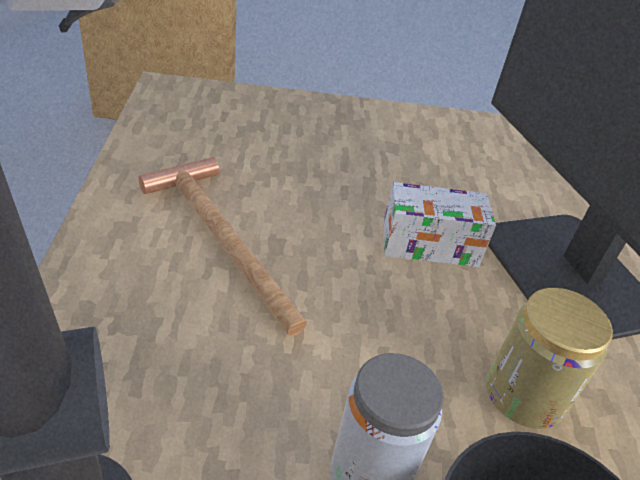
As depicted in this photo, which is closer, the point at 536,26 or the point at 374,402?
the point at 374,402

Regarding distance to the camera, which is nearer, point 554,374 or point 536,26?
point 554,374

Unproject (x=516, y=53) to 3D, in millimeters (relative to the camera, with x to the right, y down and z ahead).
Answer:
(278, -264, 860)

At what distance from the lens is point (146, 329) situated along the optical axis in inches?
26.31

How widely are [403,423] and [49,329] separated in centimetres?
26.6

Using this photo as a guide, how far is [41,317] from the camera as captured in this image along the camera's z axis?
0.282 metres

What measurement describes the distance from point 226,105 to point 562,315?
68.0 centimetres

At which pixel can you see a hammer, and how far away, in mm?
(225, 235), 762 mm

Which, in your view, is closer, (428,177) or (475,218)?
(475,218)

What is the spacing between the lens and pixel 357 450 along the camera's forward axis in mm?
489

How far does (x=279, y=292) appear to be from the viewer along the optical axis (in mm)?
698

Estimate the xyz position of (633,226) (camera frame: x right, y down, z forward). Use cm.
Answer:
(35.9, -1.5, 69.7)

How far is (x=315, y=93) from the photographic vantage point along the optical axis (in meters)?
1.112

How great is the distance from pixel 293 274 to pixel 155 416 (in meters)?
0.246

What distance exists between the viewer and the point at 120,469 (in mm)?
513

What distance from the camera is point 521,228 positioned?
866 mm

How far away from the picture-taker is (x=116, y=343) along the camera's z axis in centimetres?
65.0

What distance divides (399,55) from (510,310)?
2.262 metres
